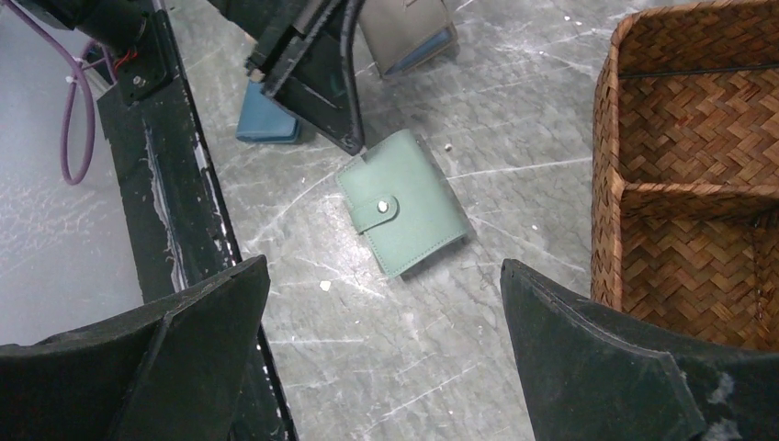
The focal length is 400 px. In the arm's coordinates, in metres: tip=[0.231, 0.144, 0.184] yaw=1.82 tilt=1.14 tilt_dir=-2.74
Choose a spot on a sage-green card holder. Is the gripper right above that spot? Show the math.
Sage-green card holder: pixel (404, 213)
Spot straight below the gripper: (464, 293)
Gap right in the picture ≈ -0.042 m
Gap up in the picture ≈ 0.063 m
Picture right, in the arm's axes = (cos(yaw), sin(yaw)) = (cos(1.82), sin(1.82)) = (-0.247, 0.969)
Picture up, in the arm's axes = (-sin(yaw), cos(yaw)) = (-0.969, -0.247)
Move = gap right × picture right + gap up × picture up = -0.042 × (-0.247, 0.969) + 0.063 × (-0.969, -0.247) = (-0.051, -0.056) m
New position = tip + move = (0.231, 0.144) + (-0.051, -0.056) = (0.180, 0.088) m
Distance to move = √((-0.051)² + (-0.056)²) = 0.076 m
Lined up (within 0.02 m)? 0.076 ≥ 0.02, so no
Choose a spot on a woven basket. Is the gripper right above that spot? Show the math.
Woven basket: pixel (685, 163)
Spot straight below the gripper: (464, 293)
Gap right in the picture ≈ 0.161 m
Gap up in the picture ≈ 0.086 m
Picture right, in the arm's axes = (cos(yaw), sin(yaw)) = (cos(1.82), sin(1.82)) = (-0.247, 0.969)
Picture up, in the arm's axes = (-sin(yaw), cos(yaw)) = (-0.969, -0.247)
Move = gap right × picture right + gap up × picture up = 0.161 × (-0.247, 0.969) + 0.086 × (-0.969, -0.247) = (-0.123, 0.135) m
New position = tip + move = (0.231, 0.144) + (-0.123, 0.135) = (0.108, 0.279) m
Distance to move = √((-0.123)² + 0.135²) = 0.183 m
Lined up (within 0.02 m)? 0.183 ≥ 0.02, so no
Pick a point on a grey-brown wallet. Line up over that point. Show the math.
Grey-brown wallet: pixel (407, 27)
Spot straight below the gripper: (464, 293)
Gap right in the picture ≈ -0.037 m
Gap up in the picture ≈ 0.233 m
Picture right, in the arm's axes = (cos(yaw), sin(yaw)) = (cos(1.82), sin(1.82)) = (-0.247, 0.969)
Picture up, in the arm's axes = (-sin(yaw), cos(yaw)) = (-0.969, -0.247)
Move = gap right × picture right + gap up × picture up = -0.037 × (-0.247, 0.969) + 0.233 × (-0.969, -0.247) = (-0.217, -0.093) m
New position = tip + move = (0.231, 0.144) + (-0.217, -0.093) = (0.014, 0.051) m
Distance to move = √((-0.217)² + (-0.093)²) = 0.236 m
Lined up already (within 0.02 m)? 0.236 ≥ 0.02, so no
